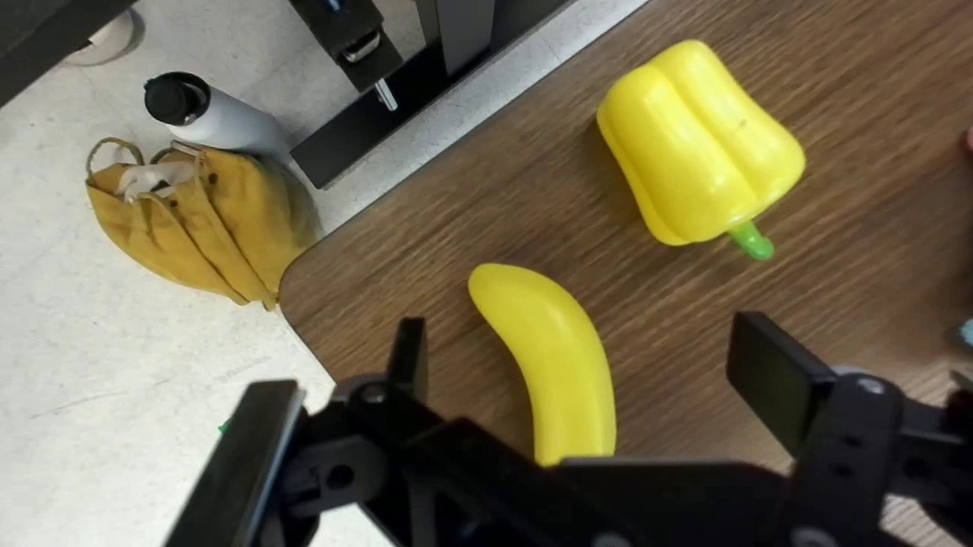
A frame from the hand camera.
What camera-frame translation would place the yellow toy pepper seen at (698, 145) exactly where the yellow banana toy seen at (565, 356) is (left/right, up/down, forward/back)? 3.5 centimeters to the left, 6.6 centimeters down and 2.6 centimeters forward.
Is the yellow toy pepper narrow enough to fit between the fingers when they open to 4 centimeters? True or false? False.
